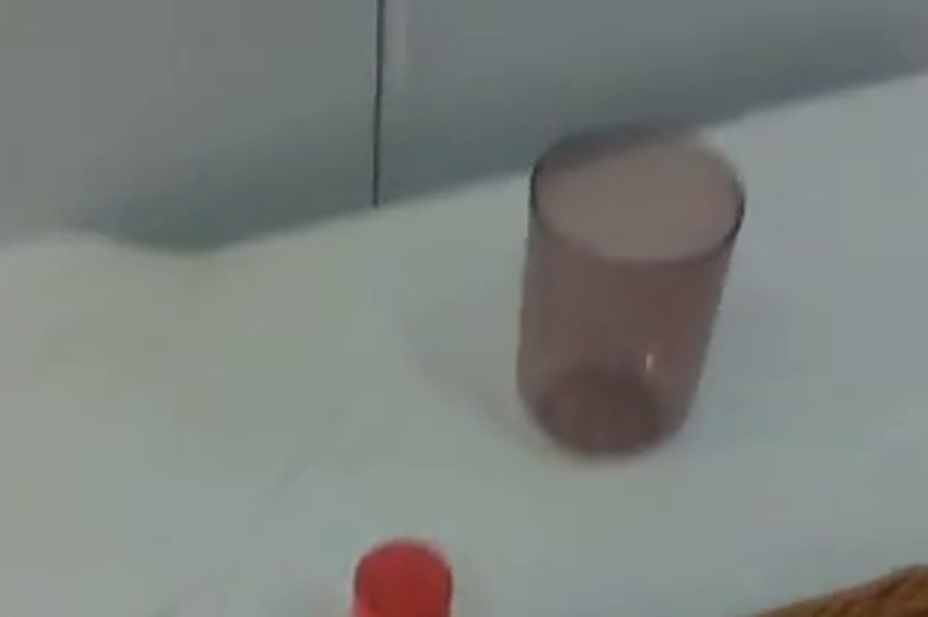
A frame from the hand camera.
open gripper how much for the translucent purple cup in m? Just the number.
0.068
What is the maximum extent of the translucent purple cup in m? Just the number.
0.114
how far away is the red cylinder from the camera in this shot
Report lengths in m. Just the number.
0.533
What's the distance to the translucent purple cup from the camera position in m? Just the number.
0.612
